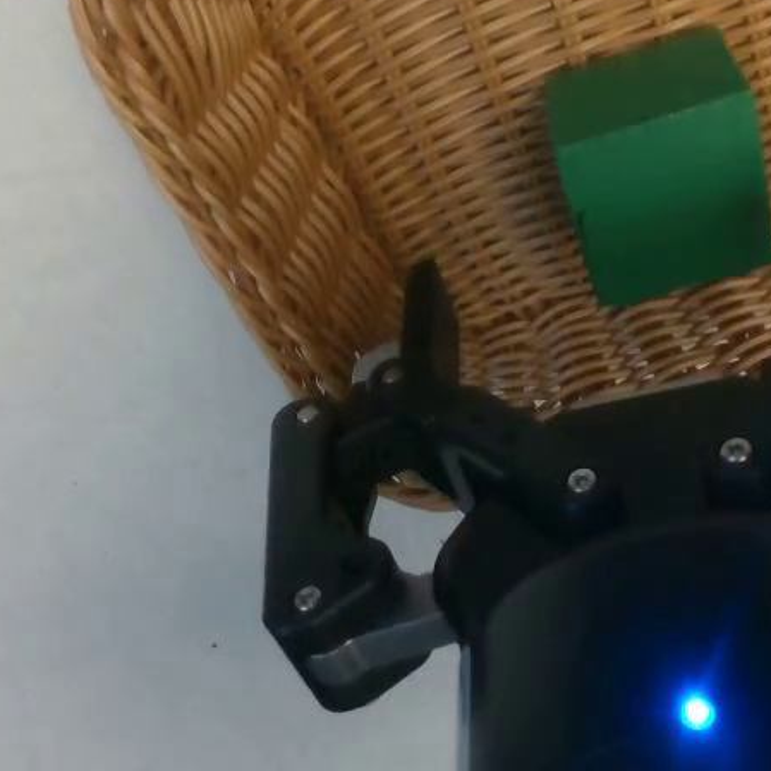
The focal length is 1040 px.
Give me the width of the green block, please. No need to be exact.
Roughly 5 centimeters
